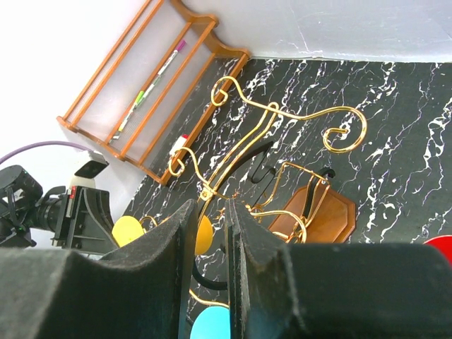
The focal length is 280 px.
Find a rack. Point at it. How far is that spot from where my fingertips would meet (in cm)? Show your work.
Where the fingertips would meet: pixel (211, 203), depth: about 14.9 cm
Rack: pixel (164, 22), depth: about 85.5 cm
Ahead = object depth - fingertip depth = 85.5 - 14.9 = 70.6 cm
Right of the fingertips: about -18.5 cm
Down from the fingertips: about -47.9 cm
Distance = sqrt(ahead^2 + right^2 + down^2) = sqrt(70.6^2 + (-18.5)^2 + (-47.9)^2) = 87.3 cm
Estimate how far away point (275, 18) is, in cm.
69.0
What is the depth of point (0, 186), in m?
0.410
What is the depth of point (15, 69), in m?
0.664
